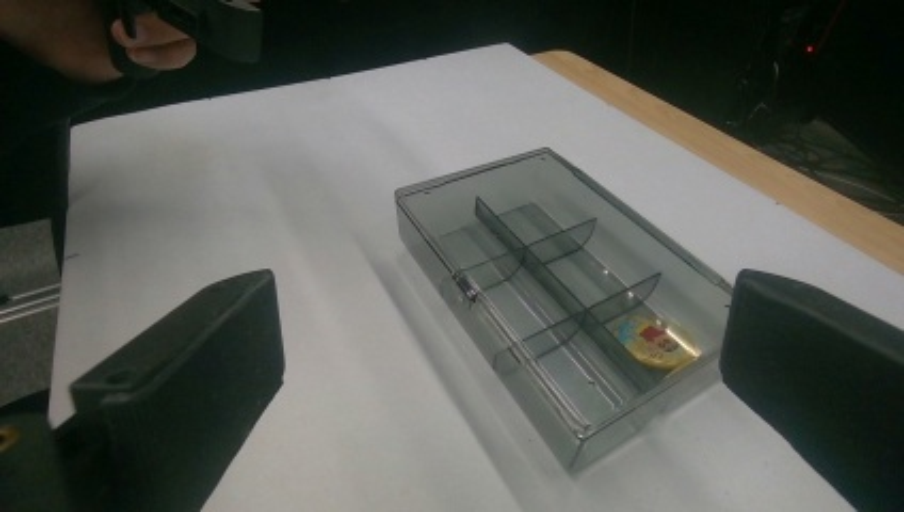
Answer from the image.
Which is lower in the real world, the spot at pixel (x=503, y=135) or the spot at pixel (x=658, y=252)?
the spot at pixel (x=503, y=135)
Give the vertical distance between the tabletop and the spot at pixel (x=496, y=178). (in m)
about 0.038 metres
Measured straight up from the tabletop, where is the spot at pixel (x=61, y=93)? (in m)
about 0.105 metres
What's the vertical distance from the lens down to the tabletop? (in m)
about 0.223 metres
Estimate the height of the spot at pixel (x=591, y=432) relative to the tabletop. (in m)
about 0.046 metres
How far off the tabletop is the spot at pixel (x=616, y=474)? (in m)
about 0.000 metres
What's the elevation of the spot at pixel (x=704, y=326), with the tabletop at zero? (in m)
about 0.016 metres
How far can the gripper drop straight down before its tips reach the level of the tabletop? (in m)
about 0.141 metres
